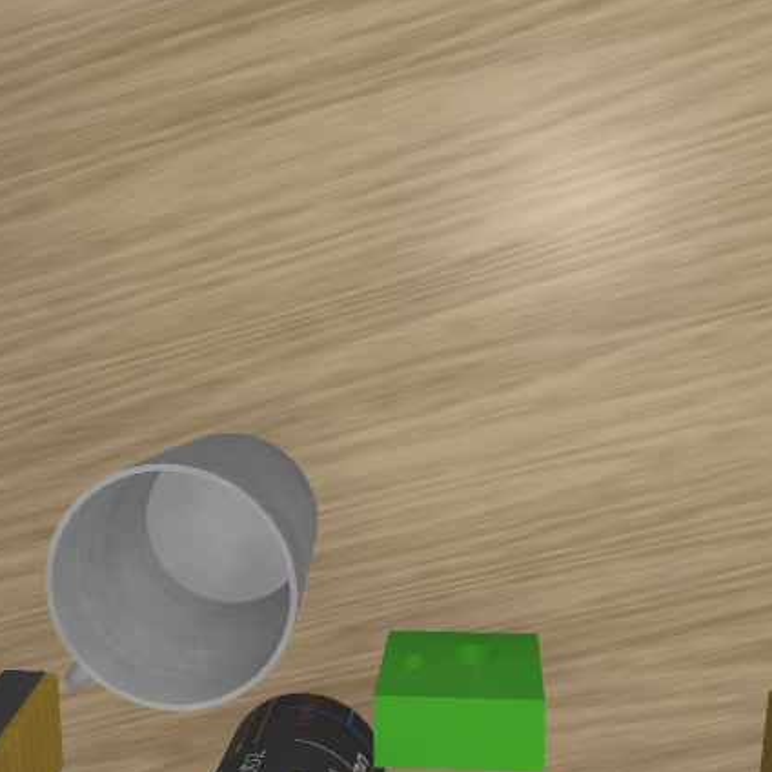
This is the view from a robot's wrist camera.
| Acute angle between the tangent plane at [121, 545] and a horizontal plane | 84° |
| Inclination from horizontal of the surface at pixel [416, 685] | 90° |
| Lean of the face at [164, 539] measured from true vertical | 90° |
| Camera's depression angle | 78° |
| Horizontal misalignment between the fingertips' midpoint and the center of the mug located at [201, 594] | 12.1 cm |
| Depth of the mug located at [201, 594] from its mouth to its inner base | 7.9 cm |
